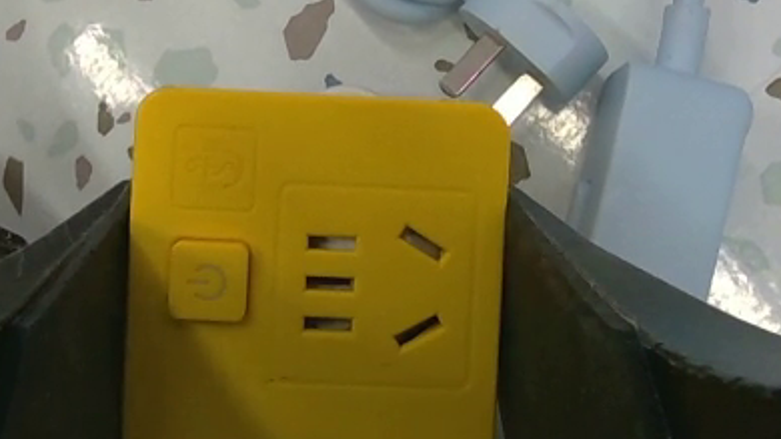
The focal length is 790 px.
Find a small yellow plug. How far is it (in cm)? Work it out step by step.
Pixel: (317, 263)
Endpoints: (132, 274), (500, 291)
Apparent size = sqrt((500 - 132)^2 + (291 - 274)^2) = 368 px
Physical size ≈ 5.6 cm
Depth = focal length * physical size / apparent size = 790 * 5.6 / 368 = 12.0 cm
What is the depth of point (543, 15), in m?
0.183
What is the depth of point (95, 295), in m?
0.110
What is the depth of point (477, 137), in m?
0.122
